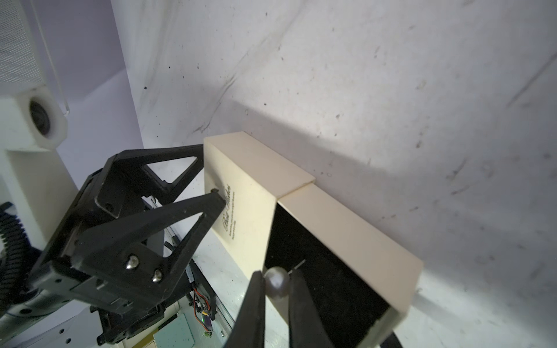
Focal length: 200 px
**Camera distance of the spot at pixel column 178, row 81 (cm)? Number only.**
24.4

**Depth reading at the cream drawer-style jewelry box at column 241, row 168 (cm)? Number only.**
12.2

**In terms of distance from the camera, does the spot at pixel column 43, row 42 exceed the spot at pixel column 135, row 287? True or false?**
True

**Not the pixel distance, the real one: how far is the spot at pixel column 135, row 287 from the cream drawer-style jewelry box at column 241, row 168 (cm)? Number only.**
9.9

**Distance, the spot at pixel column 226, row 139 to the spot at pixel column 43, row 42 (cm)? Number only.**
54.2

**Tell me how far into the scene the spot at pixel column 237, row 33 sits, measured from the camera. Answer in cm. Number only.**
14.2

